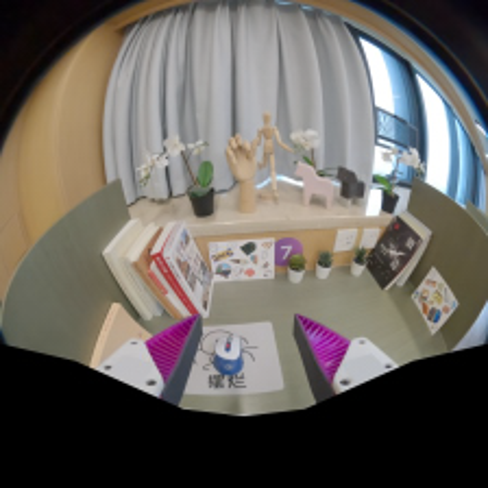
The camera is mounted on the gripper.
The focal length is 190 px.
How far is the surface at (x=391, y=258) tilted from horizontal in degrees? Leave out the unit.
63
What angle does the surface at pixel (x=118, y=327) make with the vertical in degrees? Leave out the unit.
11
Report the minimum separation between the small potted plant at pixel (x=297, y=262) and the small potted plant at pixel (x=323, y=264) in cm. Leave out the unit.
4.6
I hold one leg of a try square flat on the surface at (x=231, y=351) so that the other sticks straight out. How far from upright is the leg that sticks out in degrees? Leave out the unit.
8
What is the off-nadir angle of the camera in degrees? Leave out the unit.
57
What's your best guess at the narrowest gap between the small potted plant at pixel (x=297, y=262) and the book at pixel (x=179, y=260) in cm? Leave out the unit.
25.2
